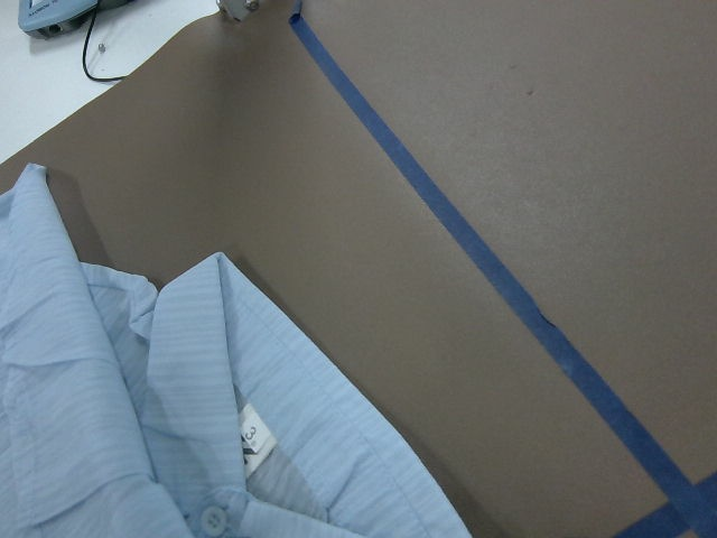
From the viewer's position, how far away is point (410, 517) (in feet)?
0.667

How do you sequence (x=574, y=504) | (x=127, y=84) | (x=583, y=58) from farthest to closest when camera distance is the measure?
(x=127, y=84)
(x=583, y=58)
(x=574, y=504)

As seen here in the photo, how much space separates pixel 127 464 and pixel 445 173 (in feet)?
0.682

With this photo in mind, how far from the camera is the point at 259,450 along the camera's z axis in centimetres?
23.7

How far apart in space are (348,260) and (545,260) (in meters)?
0.094

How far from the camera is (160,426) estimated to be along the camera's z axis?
0.259m

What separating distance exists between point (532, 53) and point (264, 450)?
0.814 feet

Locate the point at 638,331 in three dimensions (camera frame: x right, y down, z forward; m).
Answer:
(0.112, 0.026, 0.208)

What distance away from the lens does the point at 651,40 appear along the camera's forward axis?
264 mm

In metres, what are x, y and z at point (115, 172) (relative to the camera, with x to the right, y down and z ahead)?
(-0.164, -0.064, 0.349)

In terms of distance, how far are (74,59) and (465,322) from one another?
0.608 meters

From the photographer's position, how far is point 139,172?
1.121ft

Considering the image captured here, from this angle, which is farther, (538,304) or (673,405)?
(538,304)

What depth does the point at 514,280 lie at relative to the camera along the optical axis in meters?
0.233

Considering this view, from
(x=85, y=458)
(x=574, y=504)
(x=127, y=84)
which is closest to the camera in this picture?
(x=574, y=504)

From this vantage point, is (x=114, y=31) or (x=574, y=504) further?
(x=114, y=31)

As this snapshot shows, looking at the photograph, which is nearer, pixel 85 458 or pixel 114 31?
pixel 85 458

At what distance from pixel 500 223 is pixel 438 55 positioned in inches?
4.71

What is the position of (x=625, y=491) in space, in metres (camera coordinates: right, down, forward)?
(0.096, 0.081, 0.186)

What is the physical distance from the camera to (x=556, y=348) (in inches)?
8.47

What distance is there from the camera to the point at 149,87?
374 mm

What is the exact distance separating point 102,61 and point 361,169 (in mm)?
468

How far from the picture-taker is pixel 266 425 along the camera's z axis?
0.788 feet
